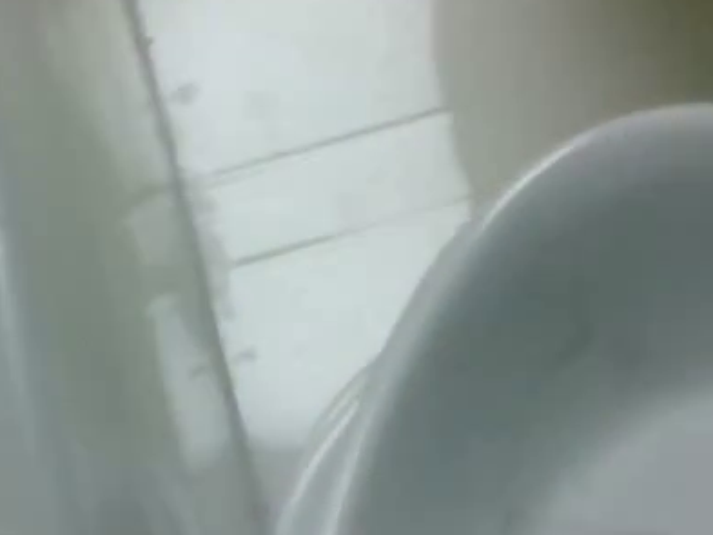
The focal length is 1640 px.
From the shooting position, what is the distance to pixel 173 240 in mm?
305

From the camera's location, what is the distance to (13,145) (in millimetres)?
165

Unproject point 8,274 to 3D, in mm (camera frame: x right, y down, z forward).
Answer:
(-33, 1, 153)

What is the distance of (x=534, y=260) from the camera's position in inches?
9.13

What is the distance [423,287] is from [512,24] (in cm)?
10.5

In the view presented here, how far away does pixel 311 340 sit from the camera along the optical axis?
29.5 centimetres

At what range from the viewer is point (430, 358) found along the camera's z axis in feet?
0.749

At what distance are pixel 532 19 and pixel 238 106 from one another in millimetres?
59

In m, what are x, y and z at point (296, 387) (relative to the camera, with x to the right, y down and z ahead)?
(-0.011, 0.021, 0.291)

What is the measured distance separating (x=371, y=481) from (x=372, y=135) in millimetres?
105

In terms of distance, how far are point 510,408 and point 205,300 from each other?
0.085m

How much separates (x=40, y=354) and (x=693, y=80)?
7.54 inches

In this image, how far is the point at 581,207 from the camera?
0.762 ft

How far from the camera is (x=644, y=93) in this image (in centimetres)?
31.3

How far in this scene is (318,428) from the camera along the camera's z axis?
283 millimetres

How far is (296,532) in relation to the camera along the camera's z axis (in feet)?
0.743

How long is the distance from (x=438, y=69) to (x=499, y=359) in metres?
0.100

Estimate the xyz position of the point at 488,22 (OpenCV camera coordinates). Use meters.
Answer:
(0.025, -0.047, 0.322)
